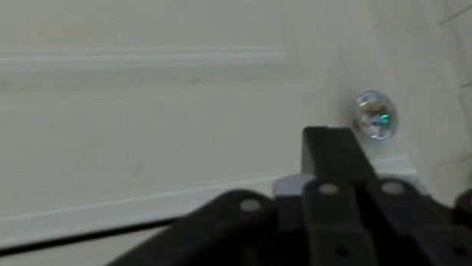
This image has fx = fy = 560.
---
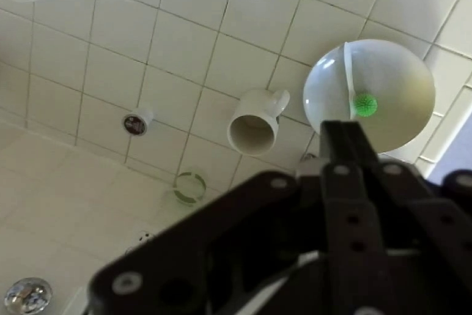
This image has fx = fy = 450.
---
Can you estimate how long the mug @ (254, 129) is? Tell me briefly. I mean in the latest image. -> Maybe 4.6 inches.
